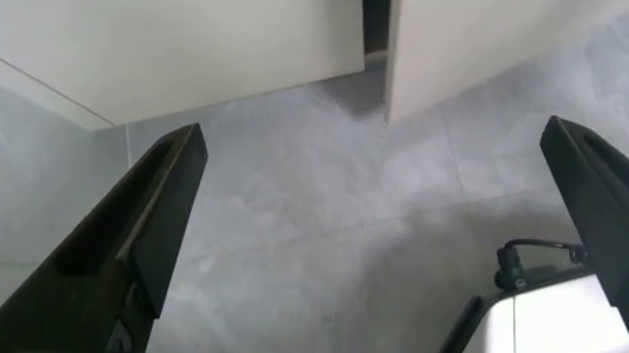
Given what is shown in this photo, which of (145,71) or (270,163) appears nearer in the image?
(145,71)

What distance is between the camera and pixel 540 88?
760mm

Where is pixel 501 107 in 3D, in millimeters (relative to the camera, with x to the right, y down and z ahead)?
(322, -119, 757)

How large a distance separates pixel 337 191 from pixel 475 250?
9.46 inches

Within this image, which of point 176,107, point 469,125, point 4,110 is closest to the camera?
point 4,110

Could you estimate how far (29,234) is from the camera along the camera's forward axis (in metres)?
0.548

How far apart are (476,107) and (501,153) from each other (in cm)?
8.9

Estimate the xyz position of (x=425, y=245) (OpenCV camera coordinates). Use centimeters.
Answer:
(17.7, 11.0, 72.2)

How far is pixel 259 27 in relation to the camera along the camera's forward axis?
50.7cm

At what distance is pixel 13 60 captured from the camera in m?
0.468

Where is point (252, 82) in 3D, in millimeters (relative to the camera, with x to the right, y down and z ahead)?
(-86, -131, 634)

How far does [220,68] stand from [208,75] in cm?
2.0

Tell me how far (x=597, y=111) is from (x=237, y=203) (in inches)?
24.85

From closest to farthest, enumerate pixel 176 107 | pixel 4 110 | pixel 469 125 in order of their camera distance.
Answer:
1. pixel 4 110
2. pixel 176 107
3. pixel 469 125

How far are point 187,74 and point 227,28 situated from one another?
0.343 ft

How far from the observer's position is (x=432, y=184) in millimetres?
739

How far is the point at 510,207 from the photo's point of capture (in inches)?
28.45

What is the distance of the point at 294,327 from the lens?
0.718 metres

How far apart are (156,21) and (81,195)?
314 mm

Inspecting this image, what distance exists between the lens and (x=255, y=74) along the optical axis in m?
0.614

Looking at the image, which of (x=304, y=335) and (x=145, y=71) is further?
(x=304, y=335)

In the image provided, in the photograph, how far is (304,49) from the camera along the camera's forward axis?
1.886 feet
